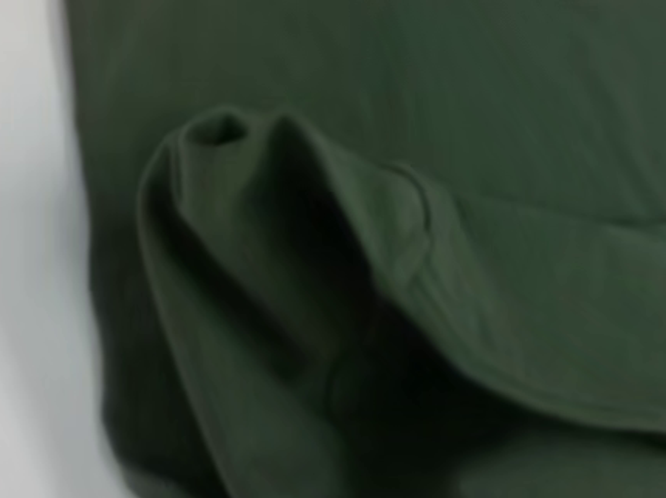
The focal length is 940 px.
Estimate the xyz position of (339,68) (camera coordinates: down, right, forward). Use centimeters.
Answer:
(-6.5, 0.3, 34.3)

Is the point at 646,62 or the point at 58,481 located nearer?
the point at 58,481

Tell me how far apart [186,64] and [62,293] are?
0.093 meters

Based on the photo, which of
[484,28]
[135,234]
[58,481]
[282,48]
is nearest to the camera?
[58,481]

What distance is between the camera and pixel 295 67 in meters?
0.331

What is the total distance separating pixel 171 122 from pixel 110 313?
6.7 cm

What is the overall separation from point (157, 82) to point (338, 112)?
7.1cm

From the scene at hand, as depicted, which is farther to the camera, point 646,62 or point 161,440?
point 646,62

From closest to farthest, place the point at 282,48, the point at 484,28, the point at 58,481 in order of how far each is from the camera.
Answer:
the point at 58,481, the point at 282,48, the point at 484,28

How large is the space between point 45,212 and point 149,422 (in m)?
0.062

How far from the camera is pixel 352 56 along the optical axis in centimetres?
34.9

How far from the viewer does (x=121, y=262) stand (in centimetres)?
25.6

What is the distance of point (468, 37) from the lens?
38.8 centimetres

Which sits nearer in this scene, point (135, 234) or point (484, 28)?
point (135, 234)

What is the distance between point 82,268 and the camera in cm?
24.9

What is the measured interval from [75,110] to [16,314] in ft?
0.215

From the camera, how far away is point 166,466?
23.8cm

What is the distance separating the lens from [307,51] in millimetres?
337

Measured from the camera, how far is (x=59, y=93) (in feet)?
0.882

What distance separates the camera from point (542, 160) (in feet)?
1.251

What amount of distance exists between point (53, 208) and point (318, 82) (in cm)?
11.8

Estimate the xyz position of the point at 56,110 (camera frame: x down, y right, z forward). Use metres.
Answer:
(-0.038, -0.077, 0.266)

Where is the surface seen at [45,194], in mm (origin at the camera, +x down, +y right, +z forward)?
(-15, -76, 253)
